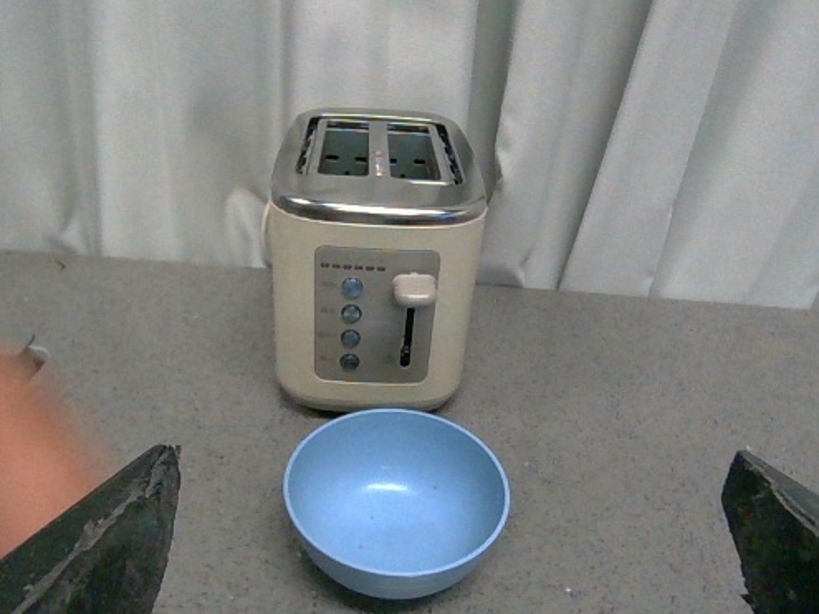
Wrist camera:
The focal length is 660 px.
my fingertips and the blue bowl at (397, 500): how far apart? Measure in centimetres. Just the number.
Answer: 35.6
